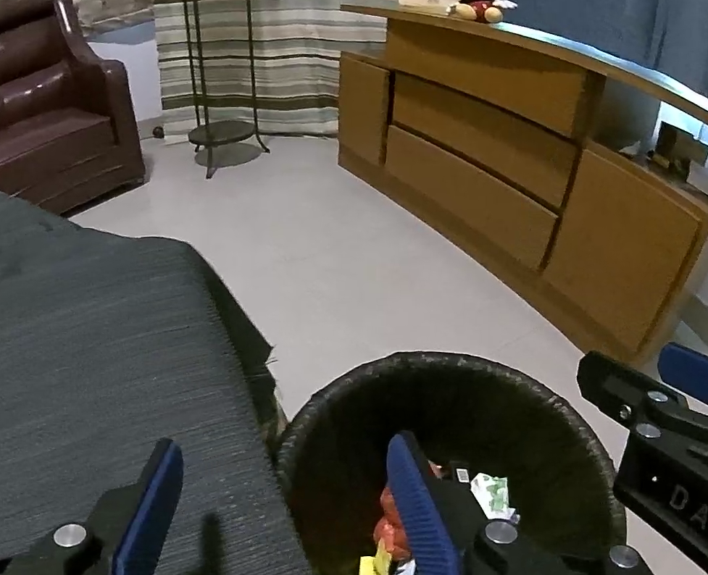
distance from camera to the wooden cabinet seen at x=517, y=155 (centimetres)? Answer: 99.7
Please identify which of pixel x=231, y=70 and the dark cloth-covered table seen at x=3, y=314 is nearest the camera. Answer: dark cloth-covered table seen at x=3, y=314
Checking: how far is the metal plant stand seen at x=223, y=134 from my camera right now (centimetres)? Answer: 168.1
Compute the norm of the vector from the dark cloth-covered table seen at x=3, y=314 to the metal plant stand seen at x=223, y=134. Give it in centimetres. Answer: 165.6
